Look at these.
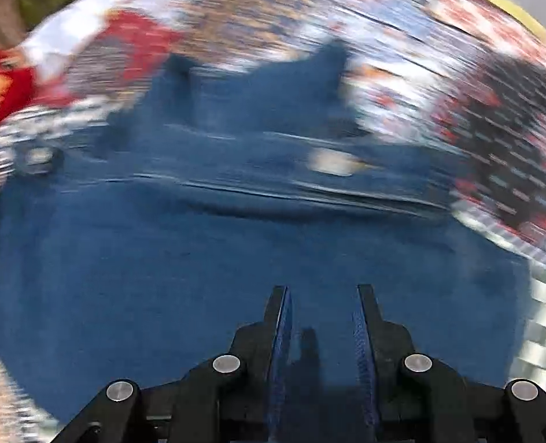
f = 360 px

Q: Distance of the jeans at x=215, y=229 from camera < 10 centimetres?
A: no
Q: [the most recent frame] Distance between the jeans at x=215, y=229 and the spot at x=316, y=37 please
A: about 30.0 centimetres
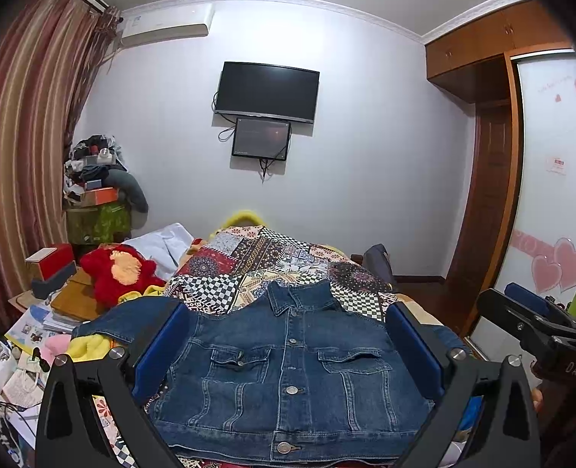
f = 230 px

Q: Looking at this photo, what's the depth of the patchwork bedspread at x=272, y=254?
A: about 95.0 centimetres
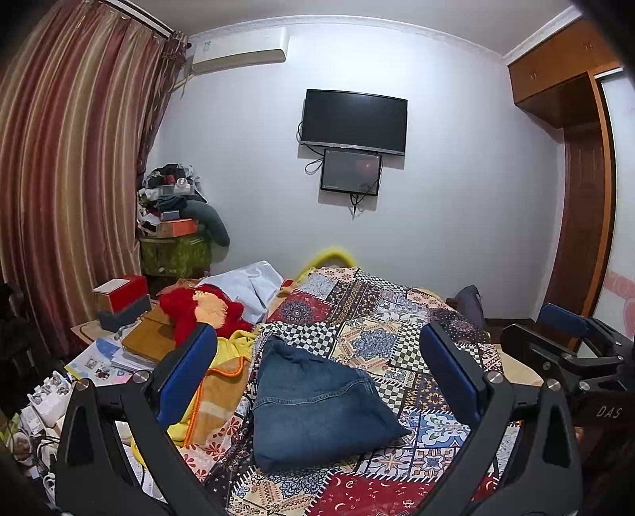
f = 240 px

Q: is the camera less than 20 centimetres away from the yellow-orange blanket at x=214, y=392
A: no
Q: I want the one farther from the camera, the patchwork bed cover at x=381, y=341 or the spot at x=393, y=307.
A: the spot at x=393, y=307
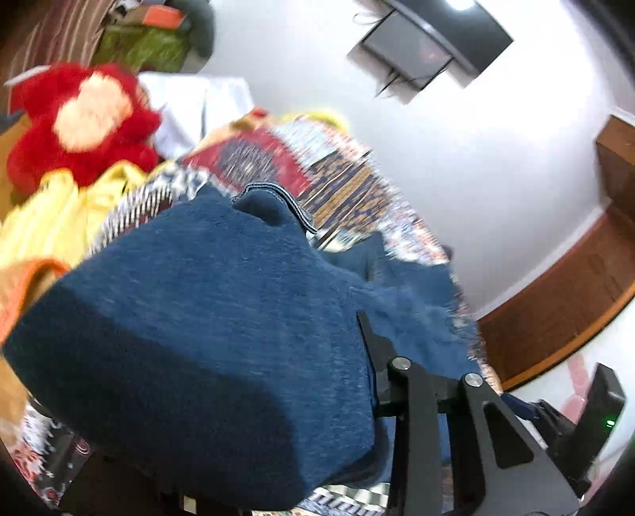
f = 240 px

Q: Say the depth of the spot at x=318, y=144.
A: about 51.4 centimetres
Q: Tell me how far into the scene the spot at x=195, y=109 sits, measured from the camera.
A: about 49.3 centimetres
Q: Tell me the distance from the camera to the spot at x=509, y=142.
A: about 104.6 centimetres
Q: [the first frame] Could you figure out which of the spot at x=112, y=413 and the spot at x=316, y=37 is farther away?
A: the spot at x=316, y=37
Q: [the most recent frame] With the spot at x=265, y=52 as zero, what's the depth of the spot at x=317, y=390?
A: about -90.9 centimetres
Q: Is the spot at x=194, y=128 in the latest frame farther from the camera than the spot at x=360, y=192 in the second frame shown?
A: no
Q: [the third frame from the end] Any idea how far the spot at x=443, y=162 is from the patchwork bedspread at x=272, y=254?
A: about 196.9 centimetres
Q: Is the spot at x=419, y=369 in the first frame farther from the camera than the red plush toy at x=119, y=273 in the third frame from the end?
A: no
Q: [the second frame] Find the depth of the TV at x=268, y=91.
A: about 148.9 centimetres
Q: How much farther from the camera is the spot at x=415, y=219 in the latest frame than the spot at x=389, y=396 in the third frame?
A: 25.3 centimetres
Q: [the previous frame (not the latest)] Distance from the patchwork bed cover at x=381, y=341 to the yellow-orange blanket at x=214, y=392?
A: about 45.0 centimetres
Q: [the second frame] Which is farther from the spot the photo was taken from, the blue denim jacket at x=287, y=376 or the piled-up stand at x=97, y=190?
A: the piled-up stand
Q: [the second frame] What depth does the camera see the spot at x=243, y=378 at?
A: about 37.8 centimetres
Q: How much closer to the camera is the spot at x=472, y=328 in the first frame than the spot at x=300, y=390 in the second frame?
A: 11.2 centimetres
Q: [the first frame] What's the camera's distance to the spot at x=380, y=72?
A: about 27.8 centimetres
